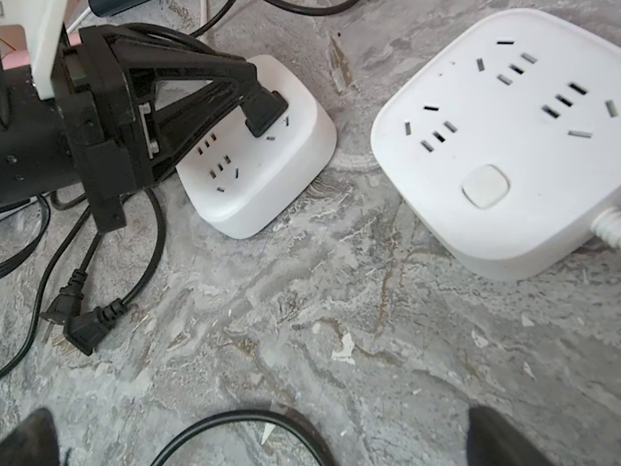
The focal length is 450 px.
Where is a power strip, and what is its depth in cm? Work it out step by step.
Location: (244, 176)
Endpoints: (211, 224), (305, 86)
Span in pixels = √((305 - 211)² + (224 - 86)²) = 167 px
Actual span ≈ 9.5 cm
Depth = focal length × actual span / span in pixels = 450 × 9.5 / 167 = 25.6 cm
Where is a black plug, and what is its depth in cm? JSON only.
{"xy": [87, 327], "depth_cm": 30.9}
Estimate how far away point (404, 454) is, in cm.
18.7
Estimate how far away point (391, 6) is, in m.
0.303
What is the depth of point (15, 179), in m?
0.198
